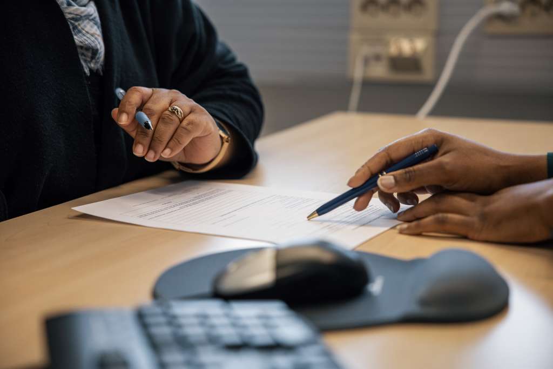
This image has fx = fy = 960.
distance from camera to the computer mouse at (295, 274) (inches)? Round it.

26 inches

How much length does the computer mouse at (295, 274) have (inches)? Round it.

4 inches

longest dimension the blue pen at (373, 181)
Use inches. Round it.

5 inches

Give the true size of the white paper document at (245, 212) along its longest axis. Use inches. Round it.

12 inches

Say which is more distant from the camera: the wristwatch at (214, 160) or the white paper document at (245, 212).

The wristwatch

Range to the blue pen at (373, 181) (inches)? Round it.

34 inches

